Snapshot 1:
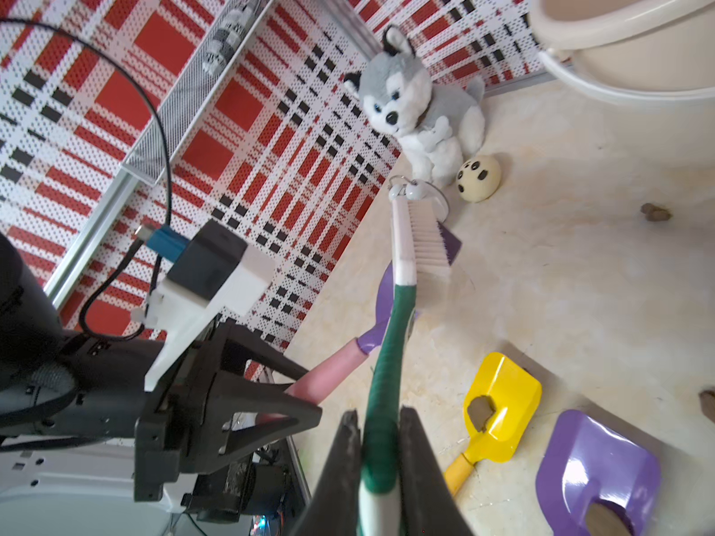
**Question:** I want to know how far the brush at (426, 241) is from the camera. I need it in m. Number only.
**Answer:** 0.174

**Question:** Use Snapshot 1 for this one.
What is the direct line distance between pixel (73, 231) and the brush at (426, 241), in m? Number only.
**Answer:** 0.663

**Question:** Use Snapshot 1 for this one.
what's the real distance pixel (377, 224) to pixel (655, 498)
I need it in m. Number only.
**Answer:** 0.555

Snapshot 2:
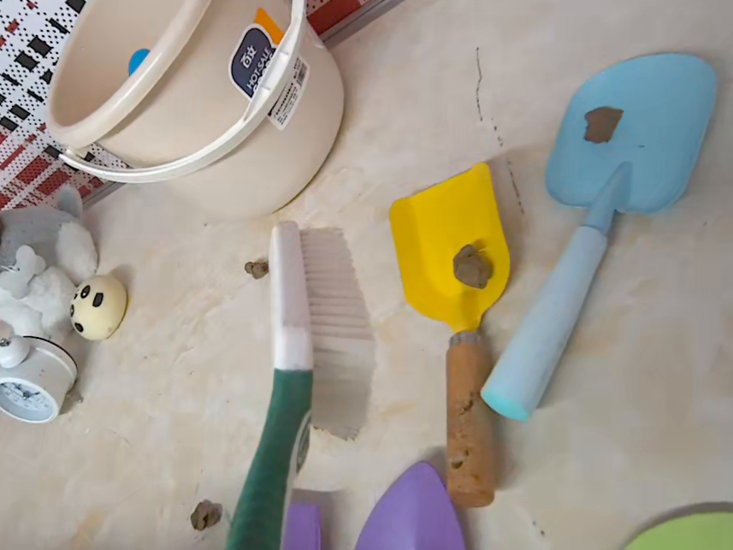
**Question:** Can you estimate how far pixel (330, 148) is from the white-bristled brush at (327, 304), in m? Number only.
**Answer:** 0.339

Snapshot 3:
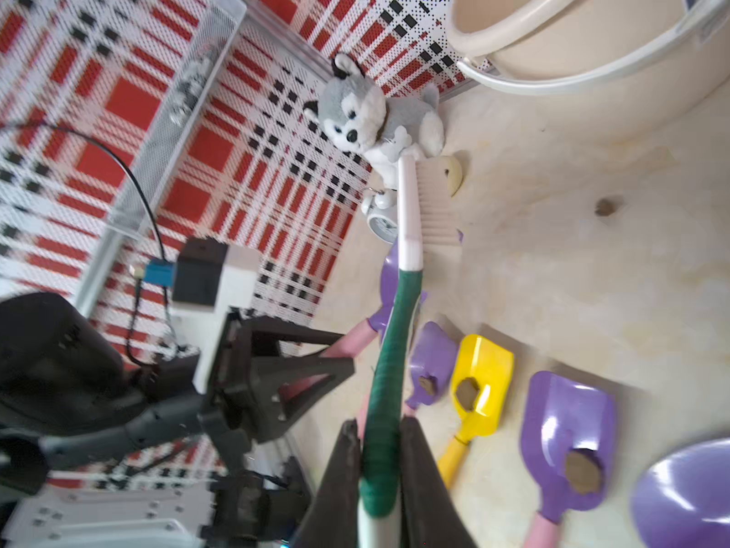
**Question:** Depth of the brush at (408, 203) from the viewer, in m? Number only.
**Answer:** 0.148

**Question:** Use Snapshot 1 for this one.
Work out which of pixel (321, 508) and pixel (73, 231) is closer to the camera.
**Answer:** pixel (321, 508)

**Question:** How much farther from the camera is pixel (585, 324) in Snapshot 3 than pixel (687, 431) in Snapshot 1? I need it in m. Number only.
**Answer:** 0.071

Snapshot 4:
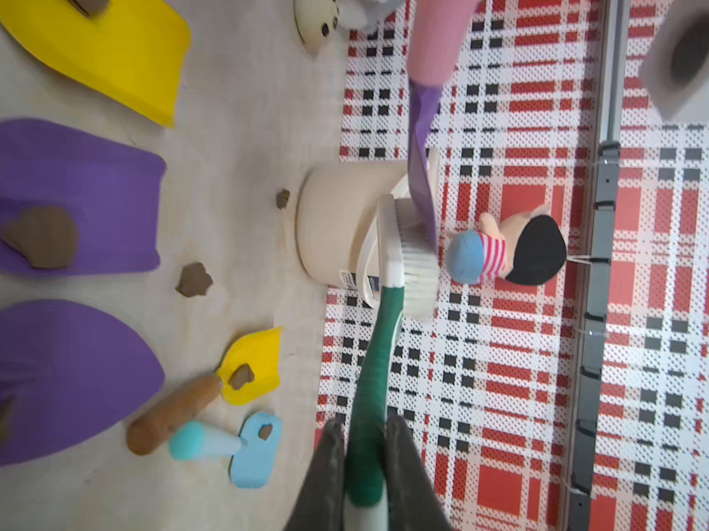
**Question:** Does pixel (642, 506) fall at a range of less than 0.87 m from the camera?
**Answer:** Yes

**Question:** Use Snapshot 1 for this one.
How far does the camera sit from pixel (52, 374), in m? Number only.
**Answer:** 0.177

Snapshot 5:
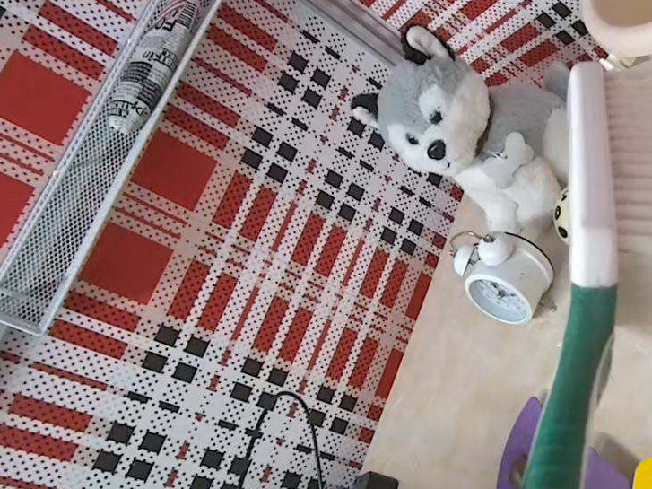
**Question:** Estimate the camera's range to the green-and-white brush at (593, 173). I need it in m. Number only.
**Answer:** 0.133

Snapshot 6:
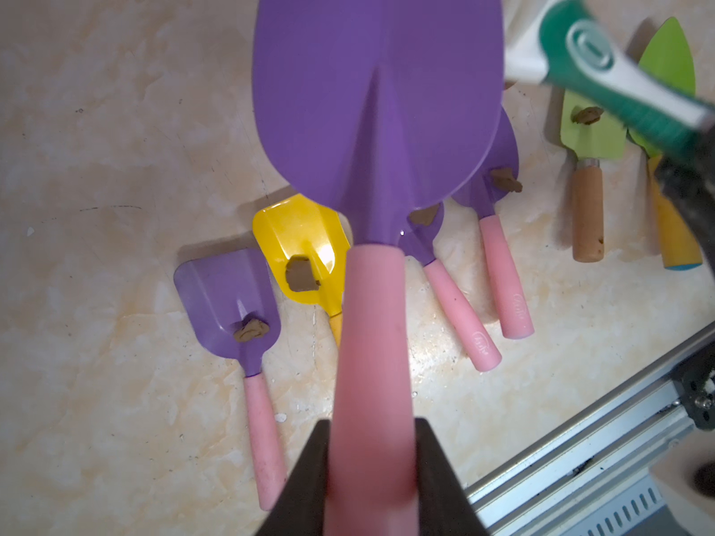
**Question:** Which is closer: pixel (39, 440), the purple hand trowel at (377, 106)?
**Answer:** purple hand trowel at (377, 106)

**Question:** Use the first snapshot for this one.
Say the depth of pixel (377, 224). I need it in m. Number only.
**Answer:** 0.666

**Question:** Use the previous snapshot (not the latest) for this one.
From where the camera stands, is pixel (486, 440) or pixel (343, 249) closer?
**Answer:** pixel (486, 440)

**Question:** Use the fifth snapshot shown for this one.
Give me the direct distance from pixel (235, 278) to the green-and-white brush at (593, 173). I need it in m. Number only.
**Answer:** 0.713

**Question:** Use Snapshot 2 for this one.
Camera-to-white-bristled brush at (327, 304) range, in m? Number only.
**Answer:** 0.169

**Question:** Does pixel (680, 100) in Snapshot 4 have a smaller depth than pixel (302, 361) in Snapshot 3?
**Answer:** Yes

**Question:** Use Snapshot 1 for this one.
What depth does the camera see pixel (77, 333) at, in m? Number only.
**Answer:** 0.197

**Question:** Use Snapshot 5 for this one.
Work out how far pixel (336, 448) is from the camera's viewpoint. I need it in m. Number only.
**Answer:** 0.853

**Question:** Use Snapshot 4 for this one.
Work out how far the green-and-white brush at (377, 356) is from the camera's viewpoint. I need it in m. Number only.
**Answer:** 0.111

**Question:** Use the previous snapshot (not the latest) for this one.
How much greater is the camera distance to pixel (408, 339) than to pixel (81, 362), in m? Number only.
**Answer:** 0.130

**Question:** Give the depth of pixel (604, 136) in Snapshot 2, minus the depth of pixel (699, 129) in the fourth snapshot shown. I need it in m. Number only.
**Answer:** -0.121

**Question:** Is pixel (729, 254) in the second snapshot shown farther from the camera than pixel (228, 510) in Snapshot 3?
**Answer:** No

